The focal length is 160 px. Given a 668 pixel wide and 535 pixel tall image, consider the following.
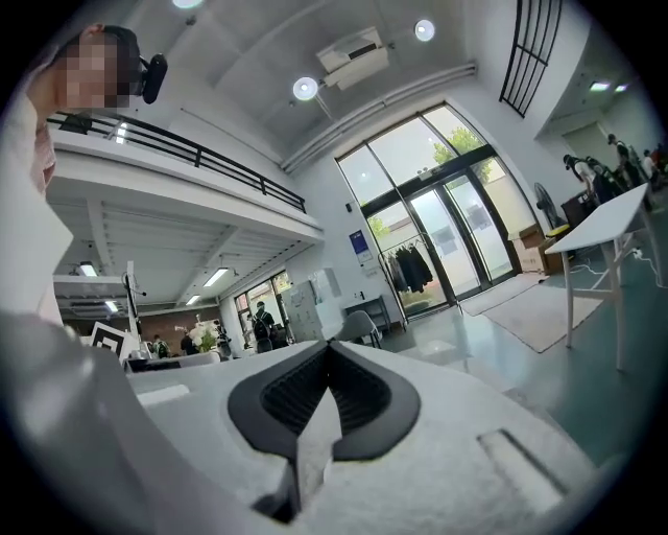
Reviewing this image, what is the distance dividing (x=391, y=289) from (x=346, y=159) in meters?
3.553

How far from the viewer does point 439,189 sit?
2.754 metres

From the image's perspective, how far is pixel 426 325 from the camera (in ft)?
7.686

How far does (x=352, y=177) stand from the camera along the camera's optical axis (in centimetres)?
369.5

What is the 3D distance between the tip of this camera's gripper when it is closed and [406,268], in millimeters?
2793

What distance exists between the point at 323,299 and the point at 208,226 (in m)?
2.493

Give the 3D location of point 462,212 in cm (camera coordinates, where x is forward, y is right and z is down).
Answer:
(254.4, 264.4, -106.6)

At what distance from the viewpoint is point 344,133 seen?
10.885 ft

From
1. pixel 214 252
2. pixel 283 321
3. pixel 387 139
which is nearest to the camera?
pixel 214 252

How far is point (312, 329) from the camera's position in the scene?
10.629ft

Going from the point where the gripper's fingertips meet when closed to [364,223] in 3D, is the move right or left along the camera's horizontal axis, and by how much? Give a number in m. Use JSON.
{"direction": "right", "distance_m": 0.722}

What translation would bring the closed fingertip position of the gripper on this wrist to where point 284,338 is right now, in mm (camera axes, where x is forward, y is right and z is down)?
(3748, -1218, 1847)

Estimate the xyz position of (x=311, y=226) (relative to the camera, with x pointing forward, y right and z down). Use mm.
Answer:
(3398, -429, -869)

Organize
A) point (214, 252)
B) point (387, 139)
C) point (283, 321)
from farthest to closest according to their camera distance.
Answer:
1. point (283, 321)
2. point (387, 139)
3. point (214, 252)

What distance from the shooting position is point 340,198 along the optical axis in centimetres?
353.8

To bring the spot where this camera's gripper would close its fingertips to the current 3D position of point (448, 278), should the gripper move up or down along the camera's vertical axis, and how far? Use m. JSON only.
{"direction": "down", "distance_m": 0.197}

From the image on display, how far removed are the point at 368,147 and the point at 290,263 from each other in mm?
3694

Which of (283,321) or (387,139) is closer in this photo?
(387,139)

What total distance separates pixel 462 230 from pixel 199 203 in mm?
4198

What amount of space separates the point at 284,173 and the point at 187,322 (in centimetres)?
612.7

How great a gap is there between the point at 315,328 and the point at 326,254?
166.9cm

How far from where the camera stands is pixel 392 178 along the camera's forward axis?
3.212 metres

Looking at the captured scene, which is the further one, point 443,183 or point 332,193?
point 332,193

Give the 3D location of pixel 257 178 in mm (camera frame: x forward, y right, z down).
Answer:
(2806, -1499, -1781)

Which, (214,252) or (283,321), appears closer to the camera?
(214,252)

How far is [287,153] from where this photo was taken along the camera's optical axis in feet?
13.606

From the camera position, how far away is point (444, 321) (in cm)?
215.8
